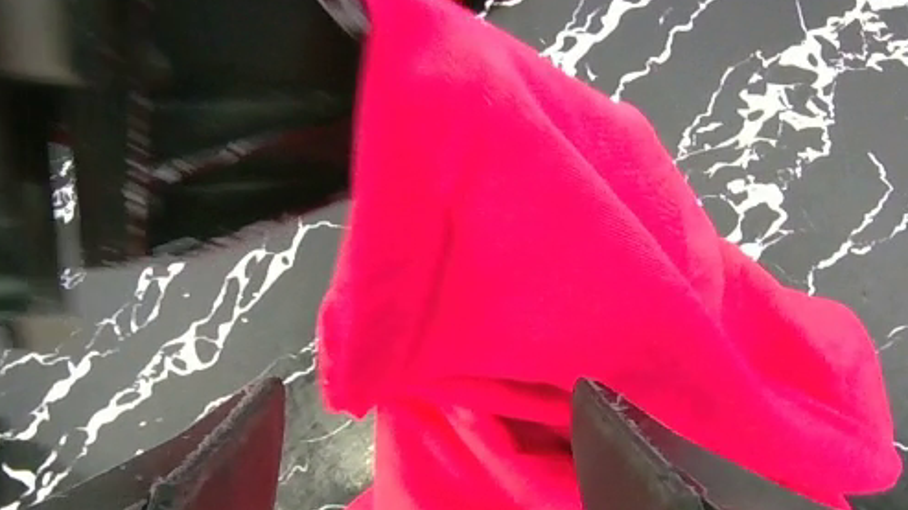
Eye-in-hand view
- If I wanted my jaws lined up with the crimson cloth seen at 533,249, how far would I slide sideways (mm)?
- 22 millimetres to the right
